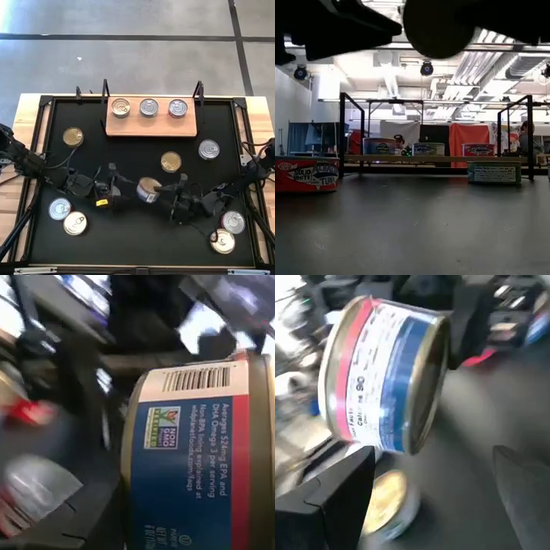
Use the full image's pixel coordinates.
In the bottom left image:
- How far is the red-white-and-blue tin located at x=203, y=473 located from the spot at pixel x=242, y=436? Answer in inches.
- 0.5 inches
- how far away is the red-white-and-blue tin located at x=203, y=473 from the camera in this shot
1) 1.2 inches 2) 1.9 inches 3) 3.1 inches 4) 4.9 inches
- 3
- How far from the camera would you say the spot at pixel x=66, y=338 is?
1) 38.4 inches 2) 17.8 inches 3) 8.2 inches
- 3
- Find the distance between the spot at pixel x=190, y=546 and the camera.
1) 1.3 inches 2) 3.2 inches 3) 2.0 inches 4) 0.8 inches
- 2
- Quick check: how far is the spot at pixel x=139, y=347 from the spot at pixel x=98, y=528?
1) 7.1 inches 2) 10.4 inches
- 1
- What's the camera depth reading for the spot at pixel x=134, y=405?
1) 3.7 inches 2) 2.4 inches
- 1
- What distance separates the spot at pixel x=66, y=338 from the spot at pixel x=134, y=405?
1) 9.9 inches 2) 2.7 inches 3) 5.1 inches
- 3
